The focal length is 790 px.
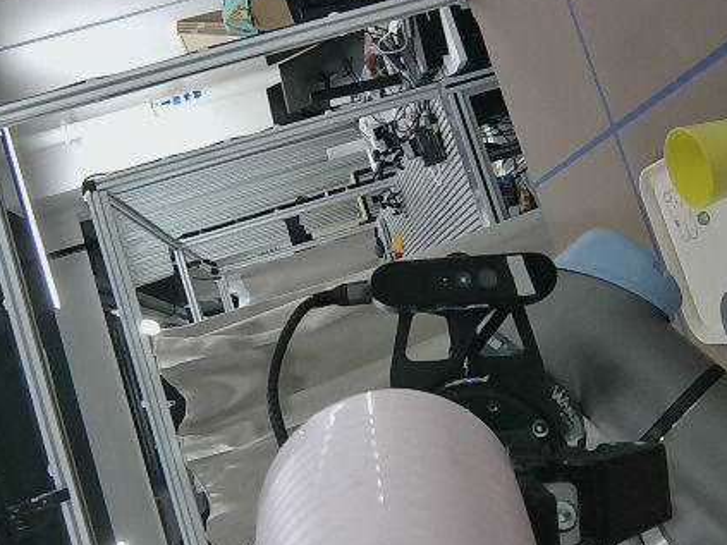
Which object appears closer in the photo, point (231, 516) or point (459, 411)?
point (459, 411)

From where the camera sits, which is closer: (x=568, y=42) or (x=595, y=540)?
(x=595, y=540)

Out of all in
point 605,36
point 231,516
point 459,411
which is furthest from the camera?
point 231,516

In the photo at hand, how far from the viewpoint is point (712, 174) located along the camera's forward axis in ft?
2.217

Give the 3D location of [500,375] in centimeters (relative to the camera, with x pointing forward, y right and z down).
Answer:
(39.9, 6.9, 5.2)

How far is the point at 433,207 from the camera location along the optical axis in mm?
2614

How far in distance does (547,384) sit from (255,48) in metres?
1.143

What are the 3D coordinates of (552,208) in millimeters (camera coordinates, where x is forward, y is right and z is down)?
(1361, 326, -110)

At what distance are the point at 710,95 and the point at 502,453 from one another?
2.067 ft

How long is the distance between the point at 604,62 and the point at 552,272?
0.692 metres

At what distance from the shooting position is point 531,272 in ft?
1.289

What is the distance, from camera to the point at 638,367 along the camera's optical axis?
508 mm

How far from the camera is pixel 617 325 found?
0.533 m

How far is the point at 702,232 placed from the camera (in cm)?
89.0

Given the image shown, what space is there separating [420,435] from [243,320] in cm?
173.6

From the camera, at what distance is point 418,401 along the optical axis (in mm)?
288

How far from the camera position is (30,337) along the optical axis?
52.67 inches

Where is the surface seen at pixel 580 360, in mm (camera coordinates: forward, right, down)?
(528, 144, 58)

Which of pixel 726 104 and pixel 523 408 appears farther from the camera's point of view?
pixel 726 104

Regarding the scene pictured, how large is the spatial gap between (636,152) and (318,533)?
2.827 ft

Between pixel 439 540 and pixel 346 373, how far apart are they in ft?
5.725

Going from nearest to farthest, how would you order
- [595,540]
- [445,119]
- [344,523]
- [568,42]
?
1. [344,523]
2. [595,540]
3. [568,42]
4. [445,119]

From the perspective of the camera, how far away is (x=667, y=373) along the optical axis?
50.0cm
